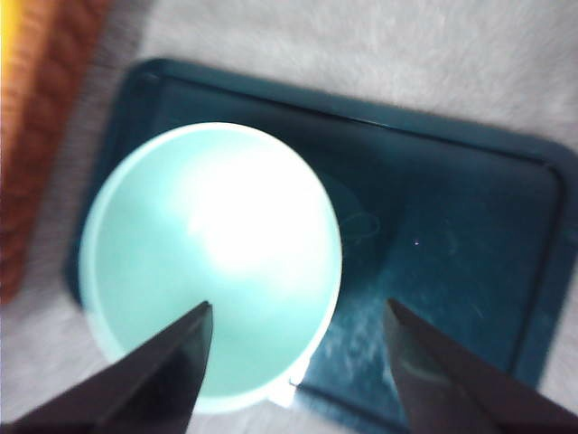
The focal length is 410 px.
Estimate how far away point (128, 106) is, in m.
0.258
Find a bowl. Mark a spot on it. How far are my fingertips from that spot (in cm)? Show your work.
Where the fingertips would meet: pixel (299, 313), depth ≈ 12.3 cm
Bowl: pixel (213, 262), depth ≈ 23.3 cm
Ahead = object depth − fingertip depth = 23.3 − 12.3 = 11.0 cm
Right of the fingertips ≈ -4.8 cm
Down from the fingertips ≈ -0.3 cm
Distance = √(ahead² + right² + down²) = √(11.0² + (-4.8)² + (-0.3)²) = 12.0 cm
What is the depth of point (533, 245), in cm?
19.2
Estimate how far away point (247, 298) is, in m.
0.228
